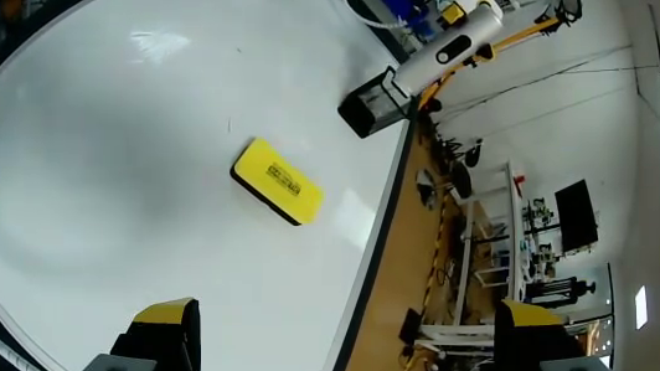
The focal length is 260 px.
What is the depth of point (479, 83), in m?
2.175
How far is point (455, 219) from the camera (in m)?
2.637
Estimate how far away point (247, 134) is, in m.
0.296
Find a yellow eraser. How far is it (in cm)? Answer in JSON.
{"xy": [279, 185], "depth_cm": 29.0}
